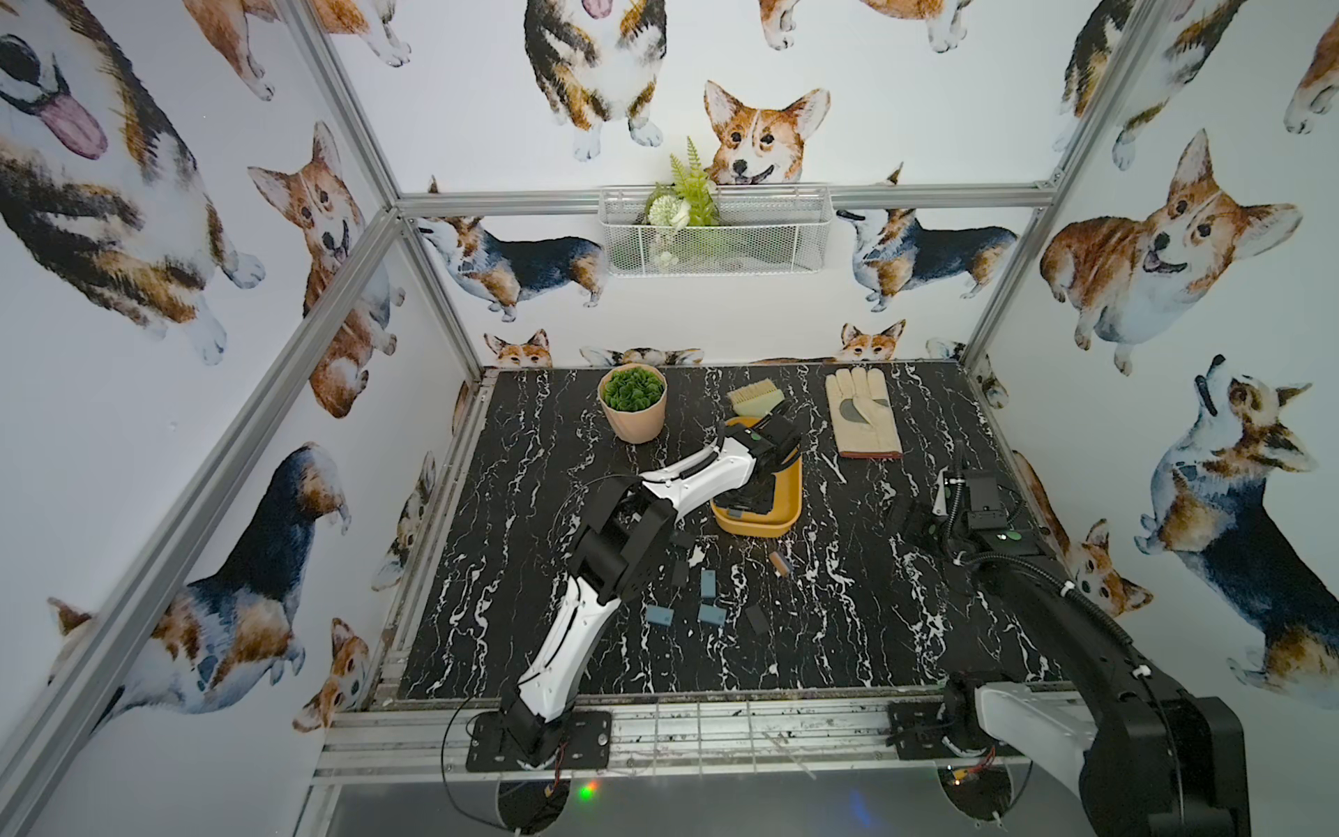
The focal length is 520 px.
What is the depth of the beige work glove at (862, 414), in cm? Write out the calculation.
Physical span ≈ 12.9 cm
Edge pixels: (834, 420), (891, 409)
Span in the image = sqrt((891 - 834)^2 + (420 - 409)^2) = 58 px
Distance from the camera = focal length * physical span / span in the image = 520 * 12.9 / 58 = 115.7 cm
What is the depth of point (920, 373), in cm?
123.5
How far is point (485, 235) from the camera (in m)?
1.010
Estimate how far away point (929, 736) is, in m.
0.750
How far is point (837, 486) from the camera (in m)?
1.032
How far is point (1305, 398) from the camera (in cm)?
59.2
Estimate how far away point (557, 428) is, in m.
1.137
